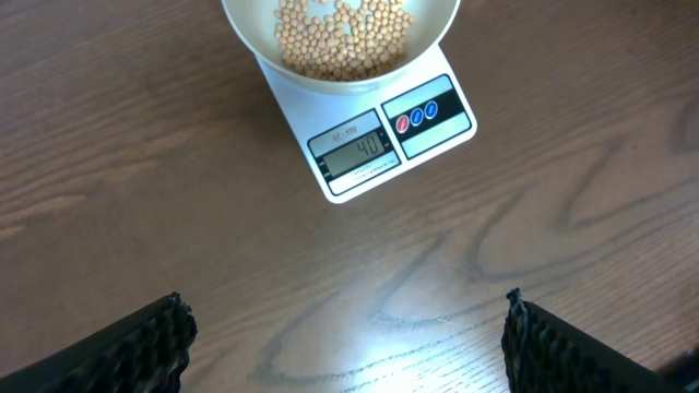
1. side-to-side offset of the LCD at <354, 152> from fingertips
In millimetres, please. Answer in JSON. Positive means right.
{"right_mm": 2}
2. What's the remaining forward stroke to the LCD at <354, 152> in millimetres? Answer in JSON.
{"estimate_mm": 227}
